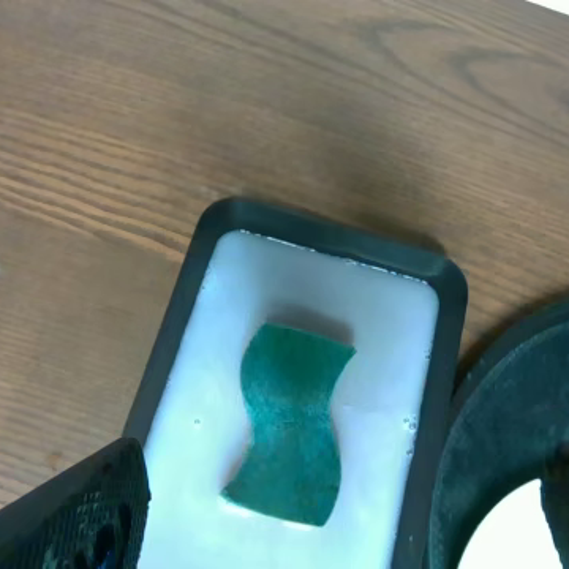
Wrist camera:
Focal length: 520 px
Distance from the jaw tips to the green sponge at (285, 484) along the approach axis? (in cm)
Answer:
Roughly 15 cm.
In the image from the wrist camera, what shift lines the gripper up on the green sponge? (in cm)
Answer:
4 cm left and 17 cm down should do it.
